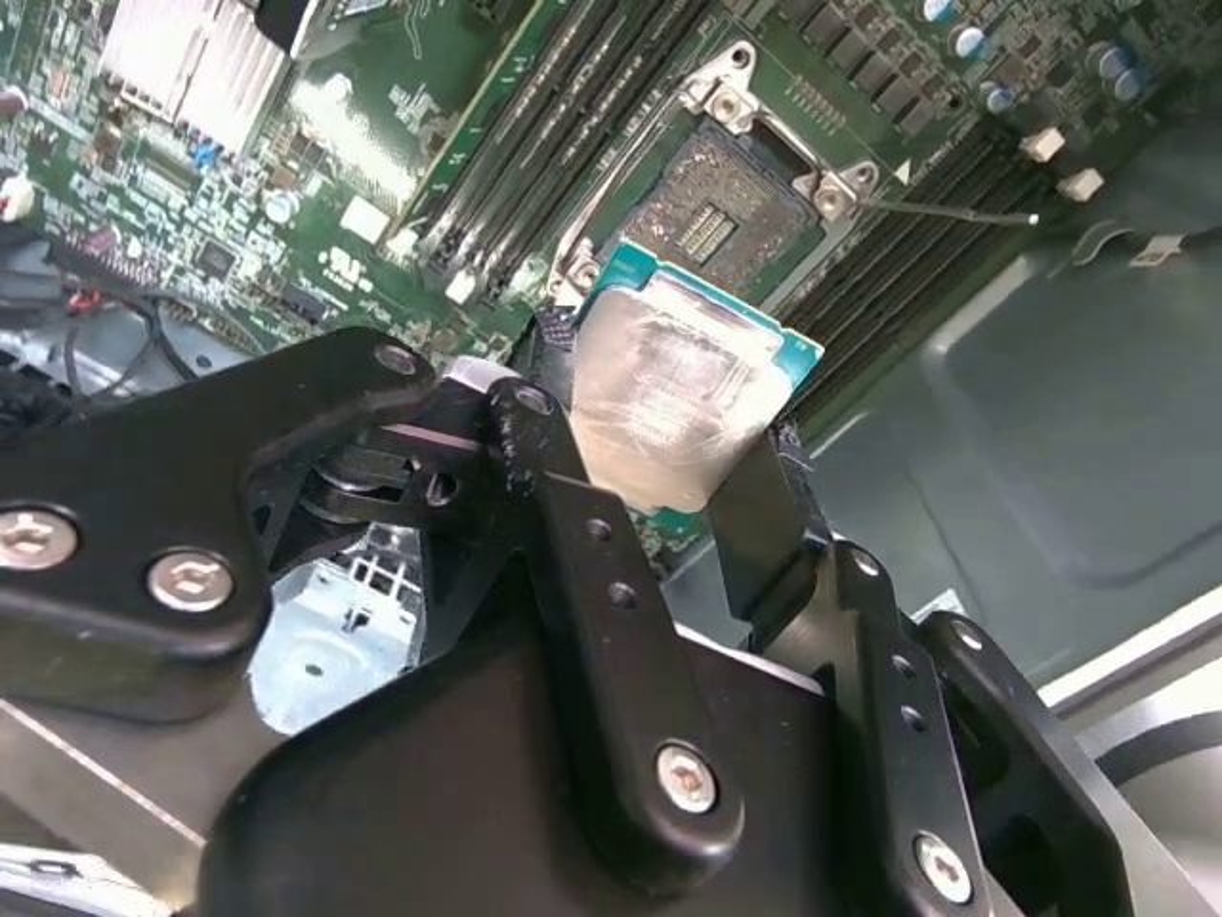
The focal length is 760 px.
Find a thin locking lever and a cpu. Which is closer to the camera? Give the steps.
Thin locking lever: pixel (955, 209), depth ≈ 25.1 cm
Cpu: pixel (673, 392), depth ≈ 14.3 cm
Compare the depths: 14.3 < 25.1
Closer to the camera: cpu
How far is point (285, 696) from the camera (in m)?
0.278
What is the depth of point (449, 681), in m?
0.069
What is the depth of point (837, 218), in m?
0.253
